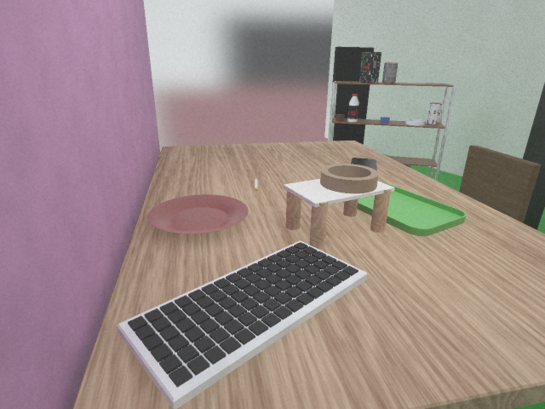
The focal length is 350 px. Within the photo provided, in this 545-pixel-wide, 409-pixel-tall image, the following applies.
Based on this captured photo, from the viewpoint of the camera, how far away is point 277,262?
0.508 m

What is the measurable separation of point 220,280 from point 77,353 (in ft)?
0.576

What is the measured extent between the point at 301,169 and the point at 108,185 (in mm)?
586

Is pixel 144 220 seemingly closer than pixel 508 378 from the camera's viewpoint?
No

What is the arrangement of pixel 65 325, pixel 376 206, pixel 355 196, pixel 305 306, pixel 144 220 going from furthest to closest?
pixel 144 220
pixel 376 206
pixel 355 196
pixel 305 306
pixel 65 325

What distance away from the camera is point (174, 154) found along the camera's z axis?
1.152m

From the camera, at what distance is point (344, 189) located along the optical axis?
1.926 ft

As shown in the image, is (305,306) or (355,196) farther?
(355,196)

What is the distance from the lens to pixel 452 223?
66.1 cm

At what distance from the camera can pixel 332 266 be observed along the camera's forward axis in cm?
50.1

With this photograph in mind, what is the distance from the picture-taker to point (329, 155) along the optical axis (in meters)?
1.168

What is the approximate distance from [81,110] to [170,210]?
0.992ft

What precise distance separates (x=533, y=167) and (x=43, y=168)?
190.3 centimetres

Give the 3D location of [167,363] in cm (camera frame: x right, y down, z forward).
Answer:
(-10.1, 15.3, 33.7)

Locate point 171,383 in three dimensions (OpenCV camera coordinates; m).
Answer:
(-0.092, 0.163, 0.319)

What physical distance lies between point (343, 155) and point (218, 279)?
0.809 meters

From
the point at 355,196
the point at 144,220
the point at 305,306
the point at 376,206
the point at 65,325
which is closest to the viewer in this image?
the point at 65,325

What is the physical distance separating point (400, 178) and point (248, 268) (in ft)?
1.996

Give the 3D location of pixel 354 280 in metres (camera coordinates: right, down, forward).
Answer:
(0.112, 0.103, 0.475)

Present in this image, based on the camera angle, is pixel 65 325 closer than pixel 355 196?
Yes

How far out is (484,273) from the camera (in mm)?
519

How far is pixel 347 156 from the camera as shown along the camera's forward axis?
1160 millimetres

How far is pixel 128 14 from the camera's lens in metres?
0.799
